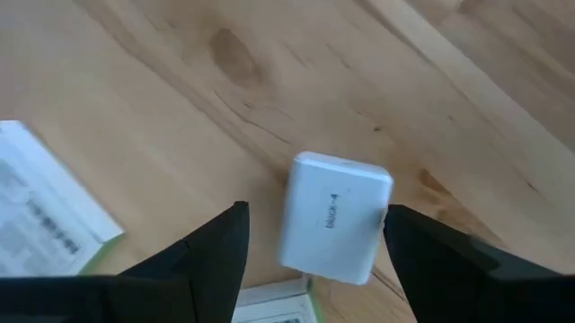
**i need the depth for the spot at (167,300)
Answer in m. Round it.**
The spot at (167,300) sits about 0.05 meters away.

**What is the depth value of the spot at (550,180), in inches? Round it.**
5 inches or so.

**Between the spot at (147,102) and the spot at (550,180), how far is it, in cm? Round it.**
Roughly 18 centimeters in a straight line.

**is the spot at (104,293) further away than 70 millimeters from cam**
no

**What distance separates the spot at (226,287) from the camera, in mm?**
I'd say 80 millimeters.

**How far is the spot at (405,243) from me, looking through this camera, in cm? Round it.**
I'd estimate 9 centimeters.

